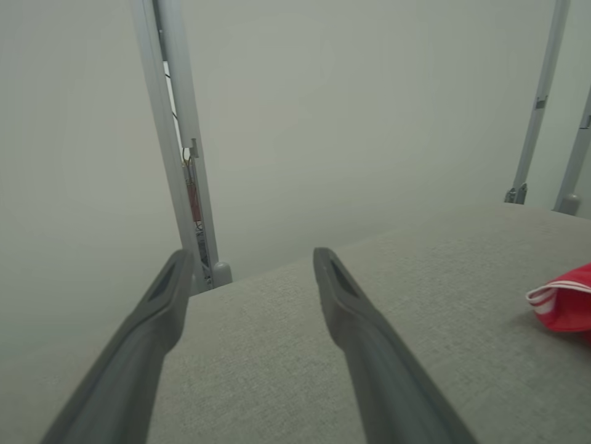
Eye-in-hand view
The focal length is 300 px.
How far is the surface at 403,213 from the surface at 358,163, in centimeters? Round it. 22 cm
Checking: how far is the surface at 335,280 from my camera right now, in centimeters? Round it. 9 cm
which one is more distant the surface at 197,339 or the surface at 403,213 the surface at 403,213
Work out how far the surface at 358,163 is from the camera's viewpoint. Measure in centimeters. Round it. 73 cm
How much more depth does the surface at 337,60 have than the surface at 16,402, in centimeters? Round it. 42 cm
